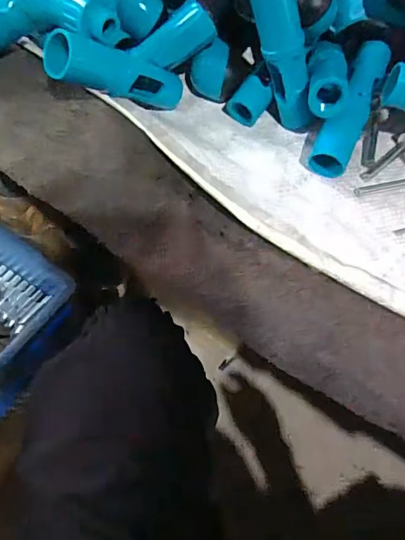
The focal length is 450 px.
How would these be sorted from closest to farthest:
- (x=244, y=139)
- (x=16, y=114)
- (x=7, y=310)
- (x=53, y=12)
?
1. (x=53, y=12)
2. (x=16, y=114)
3. (x=244, y=139)
4. (x=7, y=310)

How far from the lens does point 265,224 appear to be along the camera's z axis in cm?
33.9

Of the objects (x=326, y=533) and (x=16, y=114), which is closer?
(x=16, y=114)

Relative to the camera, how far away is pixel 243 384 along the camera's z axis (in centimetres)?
86.7

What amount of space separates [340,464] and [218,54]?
0.713m

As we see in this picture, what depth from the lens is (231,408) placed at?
86.6cm

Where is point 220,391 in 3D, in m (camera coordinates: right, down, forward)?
(0.035, 0.239, 0.870)

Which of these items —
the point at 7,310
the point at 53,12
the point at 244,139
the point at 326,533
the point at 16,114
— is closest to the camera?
the point at 53,12

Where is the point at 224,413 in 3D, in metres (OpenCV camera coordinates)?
(0.043, 0.279, 0.859)

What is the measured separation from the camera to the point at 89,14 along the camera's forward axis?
31.6cm

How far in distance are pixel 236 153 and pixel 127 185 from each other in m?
0.104

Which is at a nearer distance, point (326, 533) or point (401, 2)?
point (401, 2)

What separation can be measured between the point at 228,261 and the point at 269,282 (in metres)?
0.034

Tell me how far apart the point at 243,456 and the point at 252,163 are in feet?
1.993

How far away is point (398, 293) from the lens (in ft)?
1.072

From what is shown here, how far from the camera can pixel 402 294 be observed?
327mm

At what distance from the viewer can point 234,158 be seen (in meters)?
0.375

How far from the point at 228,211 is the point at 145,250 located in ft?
0.223

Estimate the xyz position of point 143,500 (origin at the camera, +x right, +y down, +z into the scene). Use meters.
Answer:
(-0.047, 0.185, 0.346)

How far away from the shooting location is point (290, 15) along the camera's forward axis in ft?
1.110

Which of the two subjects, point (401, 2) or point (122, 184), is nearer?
point (122, 184)

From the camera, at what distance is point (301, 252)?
0.334 metres

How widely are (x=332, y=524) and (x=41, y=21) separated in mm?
851
